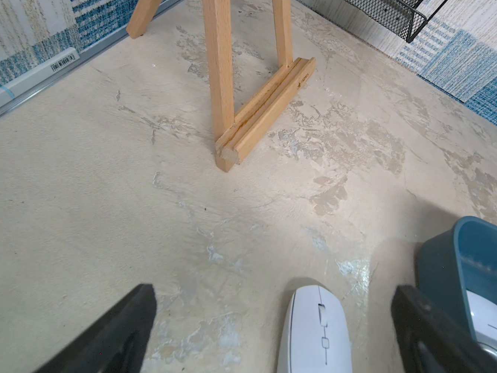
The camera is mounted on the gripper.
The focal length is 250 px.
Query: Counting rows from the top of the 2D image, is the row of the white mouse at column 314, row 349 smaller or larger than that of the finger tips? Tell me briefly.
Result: The row number is larger for the white mouse at column 314, row 349.
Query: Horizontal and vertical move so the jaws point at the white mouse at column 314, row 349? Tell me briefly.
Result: Roughly 3 centimeters right and 12 centimeters down.
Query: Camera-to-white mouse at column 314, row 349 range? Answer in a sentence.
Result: The camera is 19 centimeters from the white mouse at column 314, row 349.
